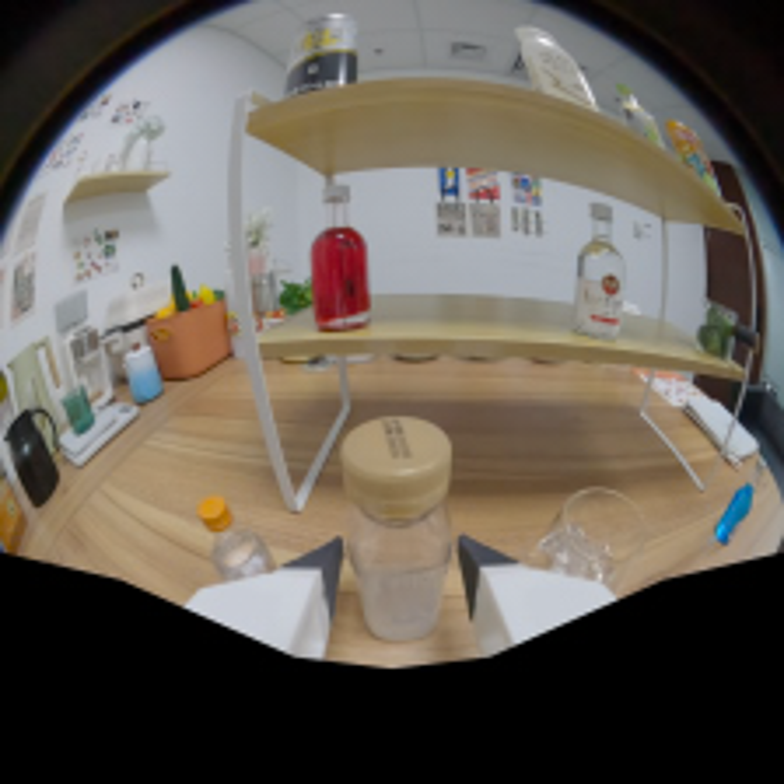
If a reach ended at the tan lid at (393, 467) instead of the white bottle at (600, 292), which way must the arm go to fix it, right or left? right
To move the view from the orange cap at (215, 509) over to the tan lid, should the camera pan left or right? right
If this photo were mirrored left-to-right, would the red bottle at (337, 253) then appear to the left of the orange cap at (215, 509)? yes
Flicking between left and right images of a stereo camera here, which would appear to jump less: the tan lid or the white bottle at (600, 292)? the white bottle
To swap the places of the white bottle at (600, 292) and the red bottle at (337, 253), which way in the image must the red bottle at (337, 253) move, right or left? right
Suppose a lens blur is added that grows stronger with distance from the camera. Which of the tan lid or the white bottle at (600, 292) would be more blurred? the white bottle
